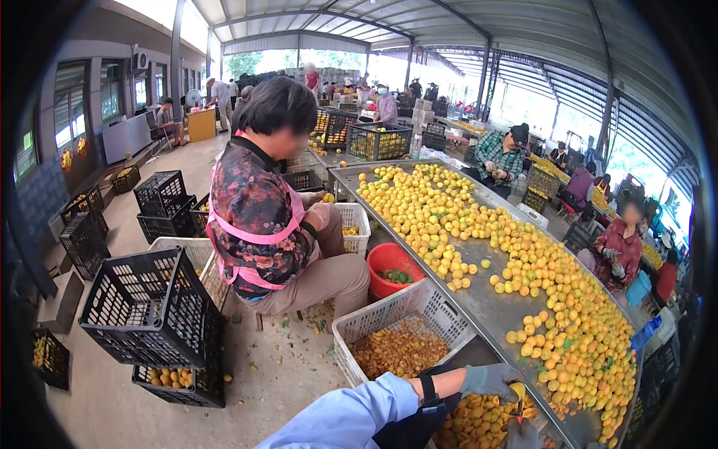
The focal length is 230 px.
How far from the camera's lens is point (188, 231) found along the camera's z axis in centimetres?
139.3

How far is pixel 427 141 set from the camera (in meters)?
4.083

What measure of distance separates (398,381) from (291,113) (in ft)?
2.217

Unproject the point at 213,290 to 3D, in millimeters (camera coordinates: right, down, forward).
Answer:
(-731, 263, 985)

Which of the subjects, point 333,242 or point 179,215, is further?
point 179,215

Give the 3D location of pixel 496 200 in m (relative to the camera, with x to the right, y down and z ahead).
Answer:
(1.039, -0.287, 1.479)

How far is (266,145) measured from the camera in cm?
58.4

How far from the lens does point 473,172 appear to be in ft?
6.353

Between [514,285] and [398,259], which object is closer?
[514,285]

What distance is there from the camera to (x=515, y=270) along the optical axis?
856 mm

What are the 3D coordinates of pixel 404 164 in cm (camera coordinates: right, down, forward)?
(37.3, -58.2, 172.5)

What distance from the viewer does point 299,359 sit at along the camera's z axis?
3.008ft

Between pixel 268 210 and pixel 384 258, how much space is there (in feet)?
2.683

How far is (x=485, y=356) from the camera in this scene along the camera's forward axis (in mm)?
943

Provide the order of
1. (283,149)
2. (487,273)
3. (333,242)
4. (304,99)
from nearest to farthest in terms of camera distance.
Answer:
(304,99) < (283,149) < (487,273) < (333,242)

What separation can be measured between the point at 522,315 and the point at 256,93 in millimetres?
1187

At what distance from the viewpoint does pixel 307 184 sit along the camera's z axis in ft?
6.003

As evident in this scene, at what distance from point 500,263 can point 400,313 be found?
549mm

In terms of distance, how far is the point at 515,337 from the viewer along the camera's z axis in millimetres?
593

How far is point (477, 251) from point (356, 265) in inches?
24.24

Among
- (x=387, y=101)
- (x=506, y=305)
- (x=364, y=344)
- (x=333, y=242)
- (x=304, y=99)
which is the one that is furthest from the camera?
(x=387, y=101)

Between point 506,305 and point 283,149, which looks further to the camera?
point 506,305

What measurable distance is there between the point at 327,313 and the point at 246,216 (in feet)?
2.503
